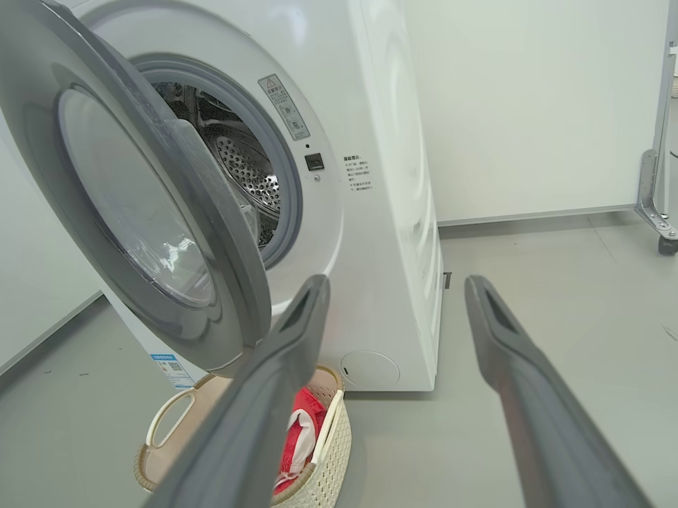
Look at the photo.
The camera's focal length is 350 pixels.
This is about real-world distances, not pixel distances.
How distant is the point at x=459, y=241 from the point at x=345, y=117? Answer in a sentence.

The point at x=345, y=117 and the point at x=459, y=241 are 84.5 cm apart.

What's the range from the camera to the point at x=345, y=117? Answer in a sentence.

The distance from the camera to the point at x=345, y=117 is 42.9 cm.

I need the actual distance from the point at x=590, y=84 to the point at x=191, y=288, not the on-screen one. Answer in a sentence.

Measured in 3D, the distance from the point at x=590, y=84 to the point at x=191, y=288 is 101.5 cm.

